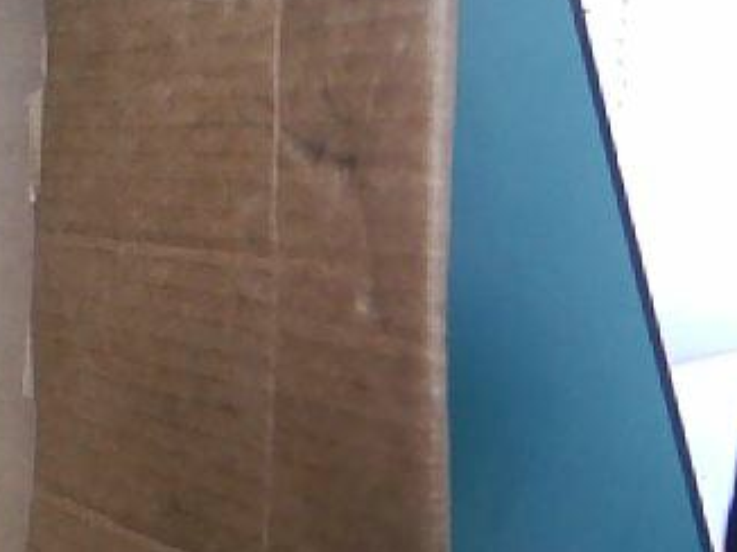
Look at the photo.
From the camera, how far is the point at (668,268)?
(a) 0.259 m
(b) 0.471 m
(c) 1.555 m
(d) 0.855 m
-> (a)
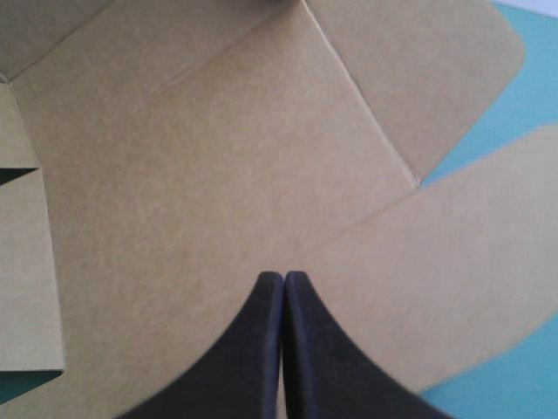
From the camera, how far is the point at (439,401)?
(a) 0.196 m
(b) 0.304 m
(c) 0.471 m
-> (b)
